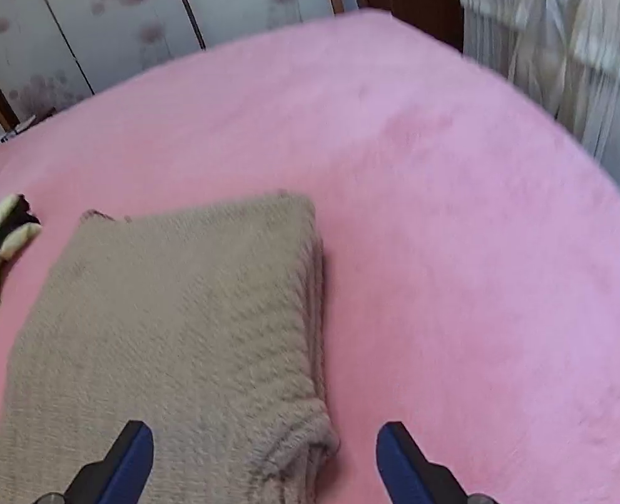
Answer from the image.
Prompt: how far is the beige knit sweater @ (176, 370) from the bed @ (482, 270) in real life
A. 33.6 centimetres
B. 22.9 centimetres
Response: B. 22.9 centimetres

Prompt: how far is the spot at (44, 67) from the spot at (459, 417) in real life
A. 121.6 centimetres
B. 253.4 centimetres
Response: B. 253.4 centimetres

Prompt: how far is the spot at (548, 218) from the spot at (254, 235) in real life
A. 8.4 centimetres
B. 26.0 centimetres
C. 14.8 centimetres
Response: B. 26.0 centimetres

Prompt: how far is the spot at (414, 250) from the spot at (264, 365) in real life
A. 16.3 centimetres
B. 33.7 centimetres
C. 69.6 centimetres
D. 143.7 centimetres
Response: A. 16.3 centimetres

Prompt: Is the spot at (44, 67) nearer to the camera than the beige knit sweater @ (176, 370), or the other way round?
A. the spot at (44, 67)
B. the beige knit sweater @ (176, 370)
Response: B. the beige knit sweater @ (176, 370)

